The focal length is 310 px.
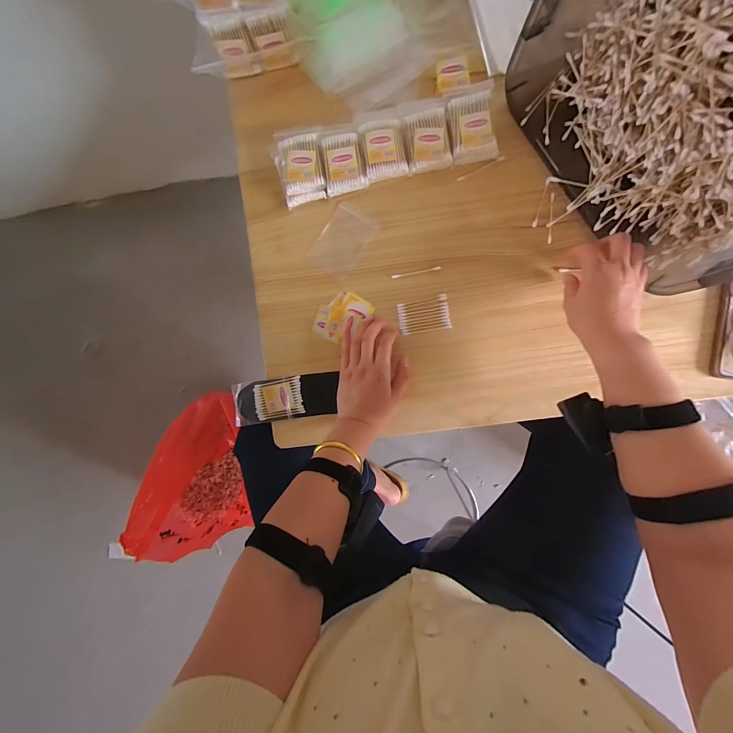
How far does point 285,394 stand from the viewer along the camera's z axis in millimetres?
476

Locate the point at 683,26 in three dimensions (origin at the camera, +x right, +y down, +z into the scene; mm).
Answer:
(308, -331, 305)

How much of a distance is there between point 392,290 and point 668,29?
14.80 inches

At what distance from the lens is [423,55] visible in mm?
440

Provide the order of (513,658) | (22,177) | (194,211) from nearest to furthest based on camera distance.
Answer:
(513,658), (22,177), (194,211)

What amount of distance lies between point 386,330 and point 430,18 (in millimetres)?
422

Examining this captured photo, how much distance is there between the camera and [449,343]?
17.84 inches

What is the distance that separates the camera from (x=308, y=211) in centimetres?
47.3

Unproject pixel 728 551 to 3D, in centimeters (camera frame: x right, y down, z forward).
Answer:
(26.4, 13.5, 22.8)

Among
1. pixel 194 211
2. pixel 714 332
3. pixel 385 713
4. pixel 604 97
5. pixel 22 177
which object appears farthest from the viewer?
pixel 194 211

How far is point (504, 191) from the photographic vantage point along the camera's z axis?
1.455 ft

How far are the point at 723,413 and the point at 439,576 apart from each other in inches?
36.47

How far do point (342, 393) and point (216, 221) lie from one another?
1.144m

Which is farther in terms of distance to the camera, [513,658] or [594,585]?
[594,585]

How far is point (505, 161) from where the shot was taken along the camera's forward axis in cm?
43.7

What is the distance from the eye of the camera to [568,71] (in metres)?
0.407

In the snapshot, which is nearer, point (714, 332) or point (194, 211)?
point (714, 332)

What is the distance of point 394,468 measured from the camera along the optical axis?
3.071 feet

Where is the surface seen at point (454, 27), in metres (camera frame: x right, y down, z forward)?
(0.117, -0.453, 0.419)

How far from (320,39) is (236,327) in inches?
40.86

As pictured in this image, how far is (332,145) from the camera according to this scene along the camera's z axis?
0.436m

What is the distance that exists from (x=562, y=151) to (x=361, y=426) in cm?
46.4

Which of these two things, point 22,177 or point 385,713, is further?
point 22,177
